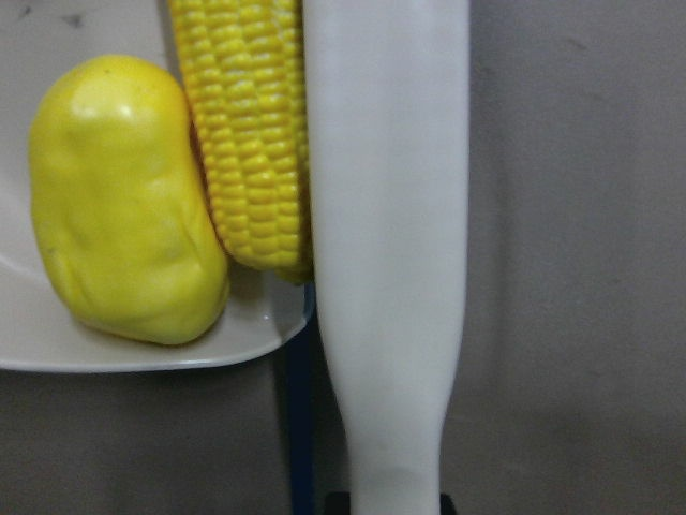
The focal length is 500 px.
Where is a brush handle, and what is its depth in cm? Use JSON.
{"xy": [387, 61], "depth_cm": 10.3}
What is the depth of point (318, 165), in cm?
11.3
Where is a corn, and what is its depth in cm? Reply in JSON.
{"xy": [239, 48], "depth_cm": 12.8}
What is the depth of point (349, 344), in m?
0.115
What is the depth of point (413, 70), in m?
0.103
